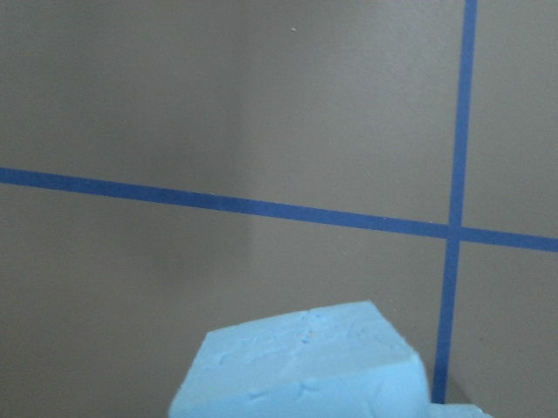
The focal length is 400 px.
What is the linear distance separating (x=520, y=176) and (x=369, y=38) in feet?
0.478

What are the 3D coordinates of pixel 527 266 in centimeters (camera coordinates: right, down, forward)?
(17.5, 4.0, 28.5)

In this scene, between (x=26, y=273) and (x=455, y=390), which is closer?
(x=26, y=273)

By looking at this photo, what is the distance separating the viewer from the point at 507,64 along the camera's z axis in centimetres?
29.3

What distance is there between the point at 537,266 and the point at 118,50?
0.325m

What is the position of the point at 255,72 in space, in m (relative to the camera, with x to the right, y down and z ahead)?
(-0.016, -0.094, 0.275)

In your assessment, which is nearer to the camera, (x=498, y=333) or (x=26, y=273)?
(x=26, y=273)

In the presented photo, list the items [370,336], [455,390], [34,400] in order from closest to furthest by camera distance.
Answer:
[370,336]
[34,400]
[455,390]

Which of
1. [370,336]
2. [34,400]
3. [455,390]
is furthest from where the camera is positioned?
[455,390]

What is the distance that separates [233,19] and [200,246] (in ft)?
0.512

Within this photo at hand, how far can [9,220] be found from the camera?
253 mm

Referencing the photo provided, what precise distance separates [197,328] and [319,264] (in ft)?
0.294

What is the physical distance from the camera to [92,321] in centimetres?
25.4

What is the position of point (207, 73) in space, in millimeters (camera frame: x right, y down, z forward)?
(-48, -92, 272)

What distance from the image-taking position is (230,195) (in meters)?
0.268

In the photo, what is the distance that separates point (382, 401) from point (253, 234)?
172 mm

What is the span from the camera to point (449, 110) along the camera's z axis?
11.30 inches

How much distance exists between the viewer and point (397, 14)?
288 mm

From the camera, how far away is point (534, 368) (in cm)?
28.1

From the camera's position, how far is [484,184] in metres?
0.286

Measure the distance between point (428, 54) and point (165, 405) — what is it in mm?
296

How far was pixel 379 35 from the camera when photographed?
28.5cm

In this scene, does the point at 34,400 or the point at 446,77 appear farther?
the point at 446,77
